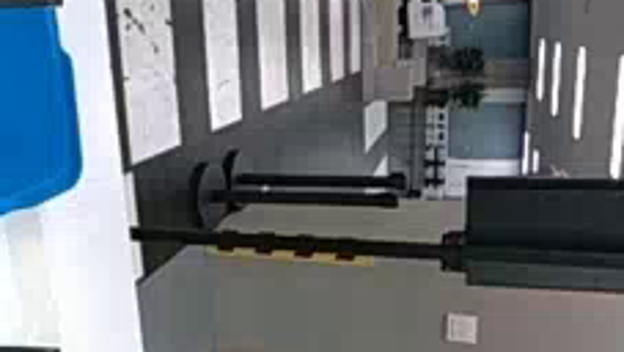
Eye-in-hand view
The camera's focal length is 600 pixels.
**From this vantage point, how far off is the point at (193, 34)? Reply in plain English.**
By my estimate, the point at (193, 34) is 8.6 ft from the camera.

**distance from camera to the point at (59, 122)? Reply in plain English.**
The distance between the lens and the point at (59, 122) is 1.7 ft.

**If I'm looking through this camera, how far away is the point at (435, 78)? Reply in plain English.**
The z-distance from the camera to the point at (435, 78) is 45.5 ft.

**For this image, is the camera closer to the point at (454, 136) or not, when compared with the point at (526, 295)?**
No.

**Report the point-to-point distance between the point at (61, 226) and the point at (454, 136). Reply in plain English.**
The direct distance between the point at (61, 226) and the point at (454, 136) works out to 44.9 ft.

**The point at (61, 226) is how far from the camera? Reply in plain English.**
The point at (61, 226) has a depth from the camera of 2.0 ft.

